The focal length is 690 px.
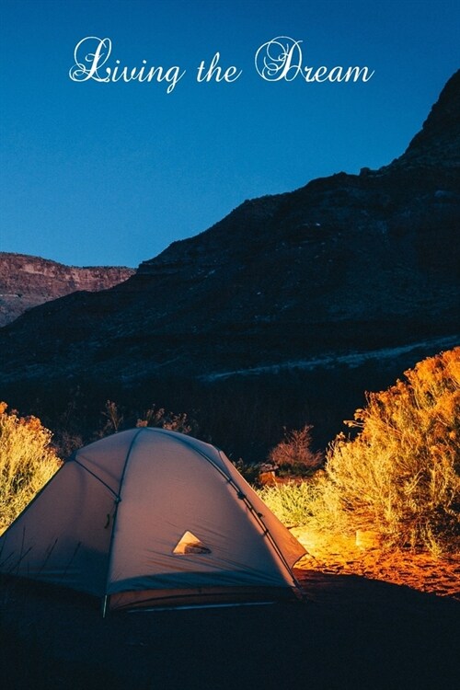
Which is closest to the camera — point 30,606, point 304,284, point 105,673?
point 105,673

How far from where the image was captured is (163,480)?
236 inches

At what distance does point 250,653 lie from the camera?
4.30 m

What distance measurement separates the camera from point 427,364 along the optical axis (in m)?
8.28

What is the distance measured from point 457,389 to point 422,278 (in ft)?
136

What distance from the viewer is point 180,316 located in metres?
50.6

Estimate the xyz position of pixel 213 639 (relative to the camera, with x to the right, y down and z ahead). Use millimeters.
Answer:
(-106, 1937, 4555)

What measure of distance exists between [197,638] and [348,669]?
1.04 meters

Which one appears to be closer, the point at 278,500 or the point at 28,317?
the point at 278,500

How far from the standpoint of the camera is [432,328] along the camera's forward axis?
3866 cm

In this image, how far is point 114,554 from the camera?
545 cm

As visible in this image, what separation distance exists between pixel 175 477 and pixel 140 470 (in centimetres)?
31

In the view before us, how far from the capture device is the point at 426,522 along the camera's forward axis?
6.67 metres

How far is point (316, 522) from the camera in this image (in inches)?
313

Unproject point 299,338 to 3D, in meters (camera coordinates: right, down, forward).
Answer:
(4.17, -0.41, 41.66)

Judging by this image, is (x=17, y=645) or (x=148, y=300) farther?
(x=148, y=300)

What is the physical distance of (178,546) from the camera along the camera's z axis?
225 inches

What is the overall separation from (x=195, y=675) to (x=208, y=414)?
1684 centimetres

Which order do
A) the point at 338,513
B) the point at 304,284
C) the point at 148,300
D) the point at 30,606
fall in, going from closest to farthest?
the point at 30,606, the point at 338,513, the point at 304,284, the point at 148,300

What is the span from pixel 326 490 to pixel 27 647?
15.4 feet

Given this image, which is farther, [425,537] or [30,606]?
[425,537]

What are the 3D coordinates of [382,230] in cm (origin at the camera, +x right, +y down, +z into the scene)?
(1128, -849, 5138)

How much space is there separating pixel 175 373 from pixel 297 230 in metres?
18.8
